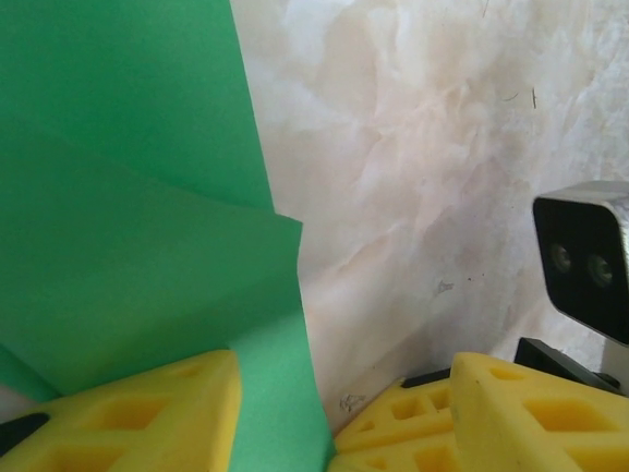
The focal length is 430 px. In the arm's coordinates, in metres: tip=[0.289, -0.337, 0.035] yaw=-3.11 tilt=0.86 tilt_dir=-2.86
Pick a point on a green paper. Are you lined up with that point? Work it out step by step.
Green paper: at (120, 50)
Going straight down, the gripper lands at: (288, 340)
Offset right in the image ≈ -0.031 m
Offset up in the image ≈ 0.065 m
Image right, in the arm's axes = (cos(yaw), sin(yaw)) = (cos(-3.11), sin(-3.11)) = (-1.000, -0.032)
Image up, in the arm's axes = (-sin(yaw), cos(yaw)) = (0.032, -1.000)
Move = offset right × image right + offset up × image up = -0.031 × (-1.000, -0.032) + 0.065 × (0.032, -1.000) = (0.033, -0.064) m
Goal = tip + move = (0.289, -0.337) + (0.033, -0.064) = (0.322, -0.401) m
Length of the move = √(0.033² + (-0.064)²) = 0.072 m
Lined up (within 0.02 m)? 0.072 ≥ 0.02, so no
